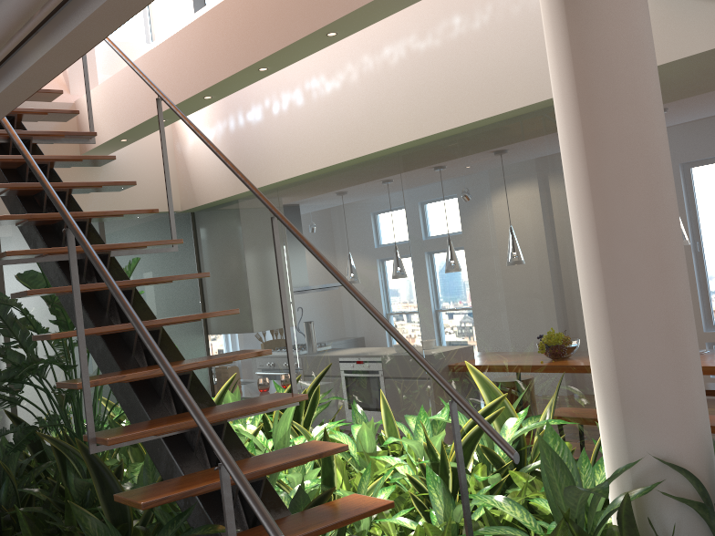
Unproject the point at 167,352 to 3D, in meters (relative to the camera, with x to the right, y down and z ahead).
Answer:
(-0.73, 0.33, 3.10)

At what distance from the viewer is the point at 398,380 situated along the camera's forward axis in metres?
4.73

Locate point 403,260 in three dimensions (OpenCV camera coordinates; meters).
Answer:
(0.26, -0.04, 4.61)

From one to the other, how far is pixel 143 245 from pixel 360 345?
187 centimetres

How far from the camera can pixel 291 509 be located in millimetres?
2837

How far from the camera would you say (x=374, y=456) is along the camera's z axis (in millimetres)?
3901

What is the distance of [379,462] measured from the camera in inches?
153

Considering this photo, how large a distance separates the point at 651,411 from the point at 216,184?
394 centimetres

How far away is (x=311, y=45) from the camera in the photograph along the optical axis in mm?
3800

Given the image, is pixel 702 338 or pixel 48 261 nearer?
pixel 48 261

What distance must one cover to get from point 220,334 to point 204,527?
388cm

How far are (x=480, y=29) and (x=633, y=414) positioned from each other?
82.3 inches

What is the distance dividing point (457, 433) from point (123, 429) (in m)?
1.07

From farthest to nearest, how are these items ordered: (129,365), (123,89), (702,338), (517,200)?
1. (702,338)
2. (123,89)
3. (517,200)
4. (129,365)

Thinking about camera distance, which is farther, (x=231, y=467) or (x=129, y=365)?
(x=129, y=365)

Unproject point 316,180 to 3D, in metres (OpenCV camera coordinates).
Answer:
(-0.26, -0.56, 5.14)

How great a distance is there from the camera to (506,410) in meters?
3.53

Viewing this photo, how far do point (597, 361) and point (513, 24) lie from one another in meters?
1.79

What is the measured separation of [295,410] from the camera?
435 cm

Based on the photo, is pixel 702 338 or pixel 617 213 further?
pixel 702 338

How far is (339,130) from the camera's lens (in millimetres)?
4704

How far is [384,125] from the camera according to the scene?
174 inches

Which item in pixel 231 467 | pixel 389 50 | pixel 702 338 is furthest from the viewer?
pixel 702 338
